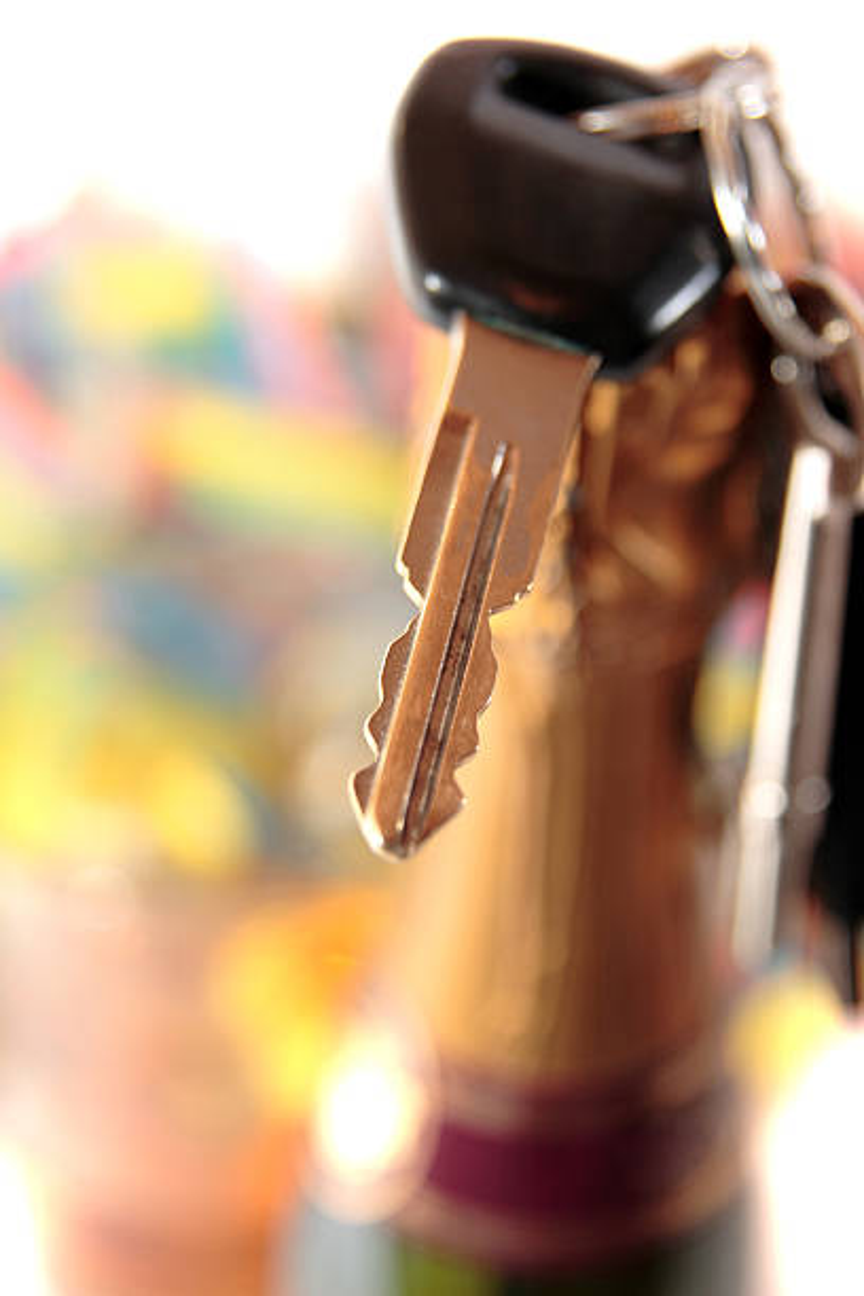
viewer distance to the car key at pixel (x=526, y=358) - 0.210 m
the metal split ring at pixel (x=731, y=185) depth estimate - 0.219 m
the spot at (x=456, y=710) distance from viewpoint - 0.203 m
